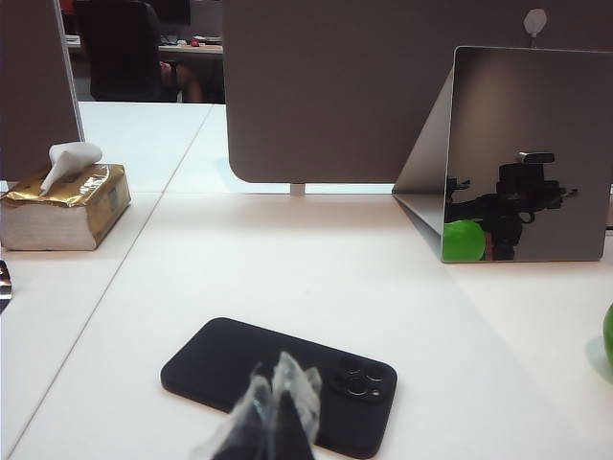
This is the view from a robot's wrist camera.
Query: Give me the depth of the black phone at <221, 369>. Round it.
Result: It's 13 inches away.
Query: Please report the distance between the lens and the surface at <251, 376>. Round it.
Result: It's 12 inches away.
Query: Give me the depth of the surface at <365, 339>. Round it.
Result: Close to 15 inches.
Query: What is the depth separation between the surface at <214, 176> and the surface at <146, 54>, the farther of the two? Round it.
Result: The surface at <146, 54> sits 76 inches further back.
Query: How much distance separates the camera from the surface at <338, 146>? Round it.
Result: Around 25 inches.
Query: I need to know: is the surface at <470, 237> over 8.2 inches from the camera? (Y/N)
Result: Y.
